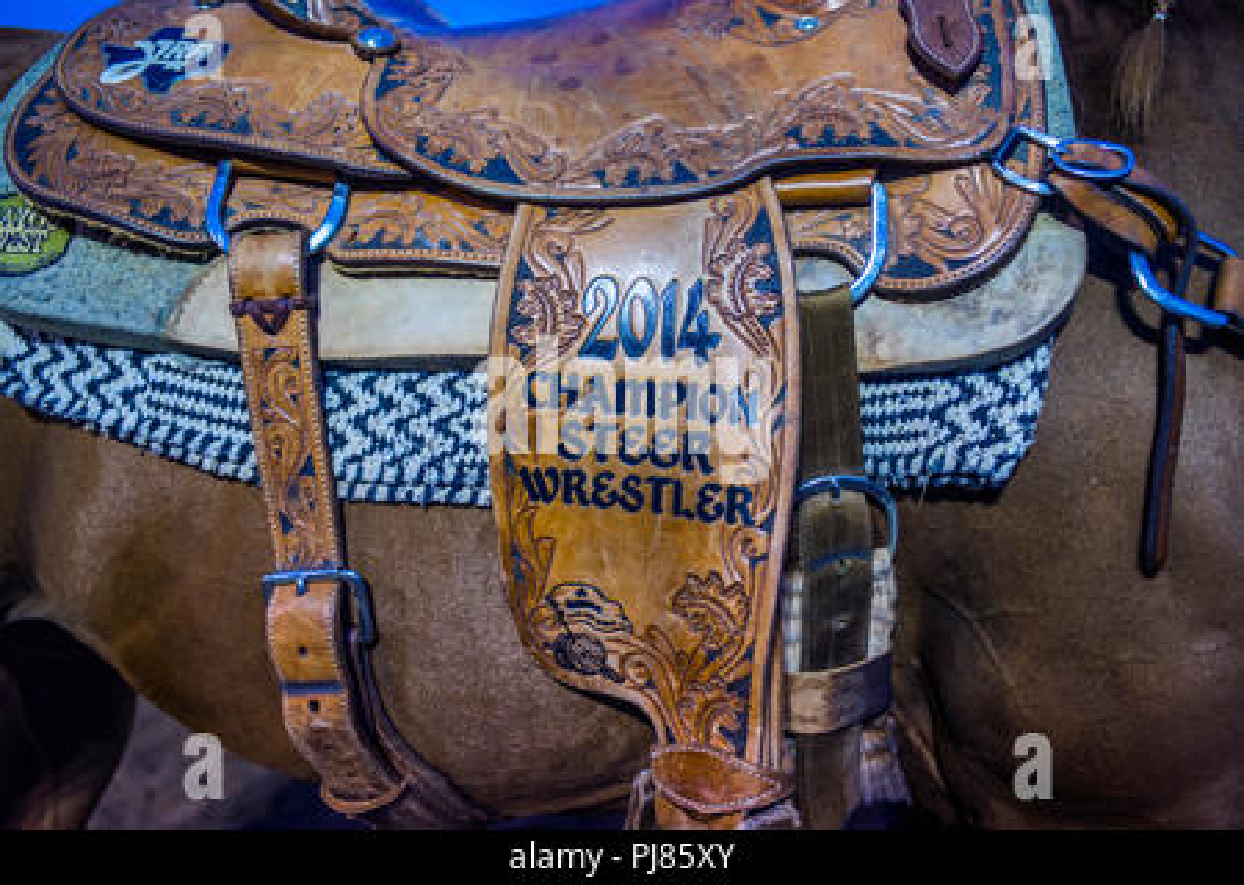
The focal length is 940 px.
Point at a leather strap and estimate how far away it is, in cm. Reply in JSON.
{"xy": [319, 557], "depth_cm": 61.1}
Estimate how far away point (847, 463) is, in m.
0.580
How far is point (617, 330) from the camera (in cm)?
57.0
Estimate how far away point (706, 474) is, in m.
0.566
